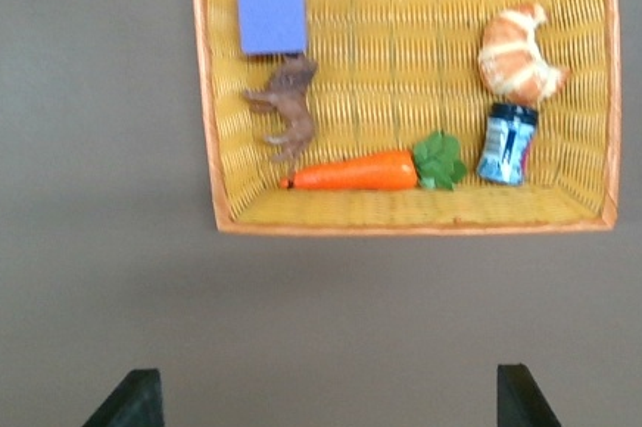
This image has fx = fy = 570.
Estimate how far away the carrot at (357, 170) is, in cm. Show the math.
Physical size ≈ 12.1 cm
Edge pixels: (299, 170), (415, 170)
Apparent size = 415 − 299 = 116 px
Distance from the camera = focal length × physical size ÷ apparent size = 570 × 12.1 ÷ 116 = 59.5 cm
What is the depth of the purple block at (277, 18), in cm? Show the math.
Physical size ≈ 6.1 cm
Edge pixels: (238, 21), (305, 17)
Apparent size = √((305 − 238)² + (21 − 17)²) = 67 px
Distance from the camera = focal length × physical size ÷ apparent size = 570 × 6.1 ÷ 67 = 51.9 cm
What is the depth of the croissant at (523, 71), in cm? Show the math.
Physical size ≈ 9.5 cm
Edge pixels: (500, 14), (537, 103)
Apparent size = √((537 − 500)² + (103 − 14)²) = 96 px
Distance from the camera = focal length × physical size ÷ apparent size = 570 × 9.5 ÷ 96 = 56.4 cm
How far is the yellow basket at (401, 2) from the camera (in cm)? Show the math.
Physical size ≈ 39.4 cm
Edge pixels: (202, 84), (618, 79)
Apparent size = √((618 − 202)² + (84 − 79)²) = 416 px
Distance from the camera = focal length × physical size ÷ apparent size = 570 × 39.4 ÷ 416 = 54.0 cm
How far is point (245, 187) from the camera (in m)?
0.580
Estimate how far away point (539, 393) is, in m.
0.131
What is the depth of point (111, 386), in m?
0.642
